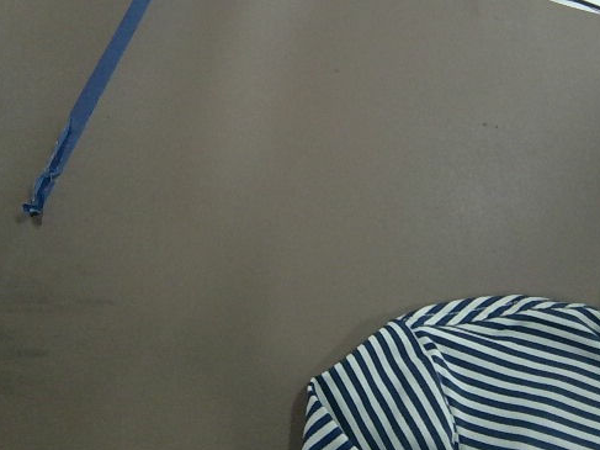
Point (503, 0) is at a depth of fifteen inches.
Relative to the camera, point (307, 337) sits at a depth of ten inches.
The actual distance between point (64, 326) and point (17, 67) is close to six inches.
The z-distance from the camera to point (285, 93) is twelve inches.
